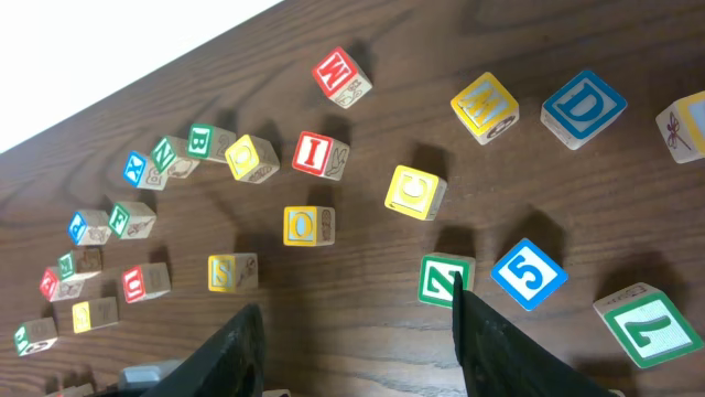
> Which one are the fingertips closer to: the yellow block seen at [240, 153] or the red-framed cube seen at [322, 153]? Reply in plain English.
My pick is the red-framed cube.
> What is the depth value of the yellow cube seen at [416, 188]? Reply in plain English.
It's about 23.5 cm away.
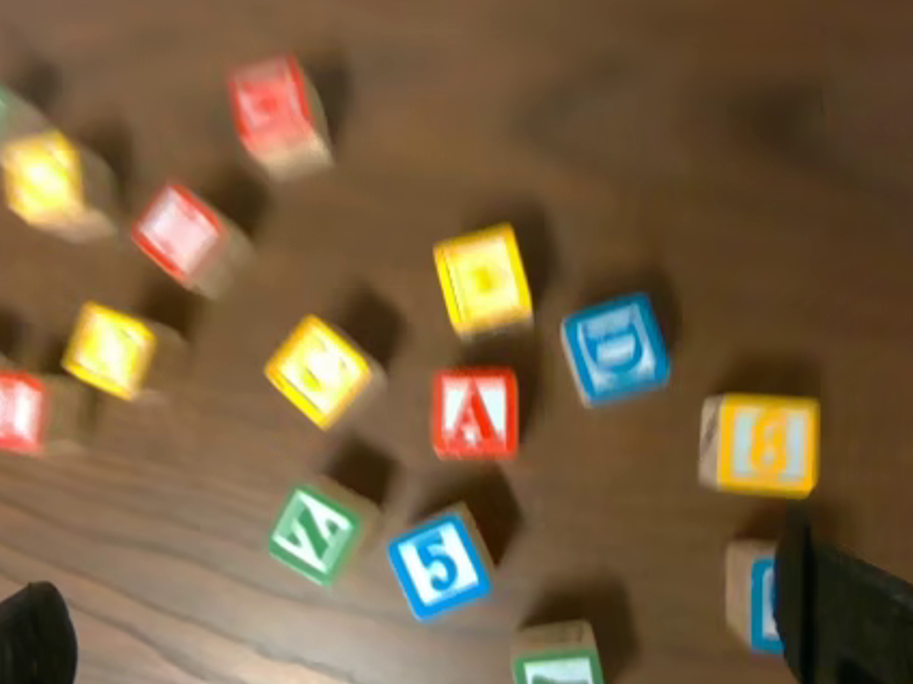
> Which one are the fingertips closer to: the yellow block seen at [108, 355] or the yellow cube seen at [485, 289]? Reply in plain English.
My pick is the yellow cube.
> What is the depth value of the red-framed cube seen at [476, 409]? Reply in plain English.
It's about 25.2 cm away.
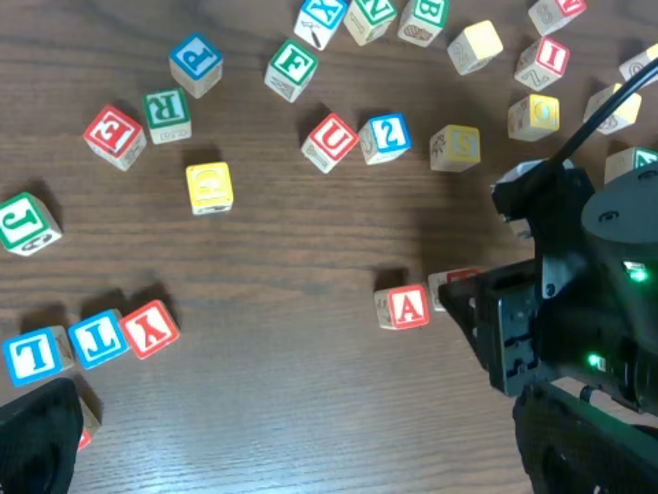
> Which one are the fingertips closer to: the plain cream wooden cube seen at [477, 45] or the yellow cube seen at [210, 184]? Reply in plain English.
My pick is the yellow cube.
